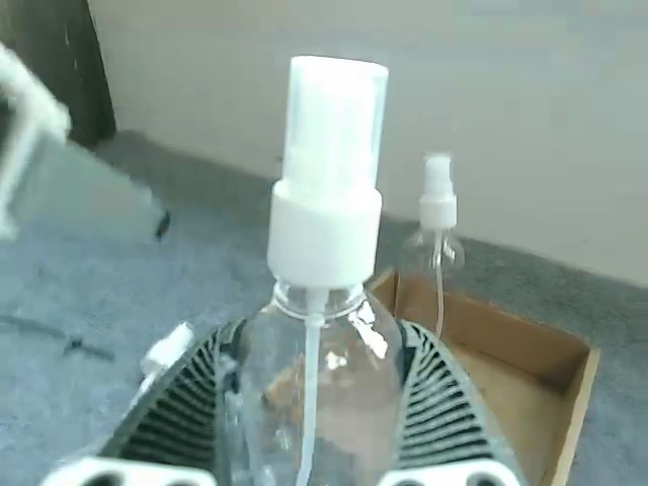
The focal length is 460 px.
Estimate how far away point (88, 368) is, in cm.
32.2
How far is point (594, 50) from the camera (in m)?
0.365
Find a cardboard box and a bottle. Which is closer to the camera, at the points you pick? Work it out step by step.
Cardboard box: at (532, 370), depth: about 32.1 cm
Bottle: at (432, 255), depth: about 29.0 cm
Comparison: 29.0 < 32.1
Closer to the camera: bottle
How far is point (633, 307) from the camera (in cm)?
39.3
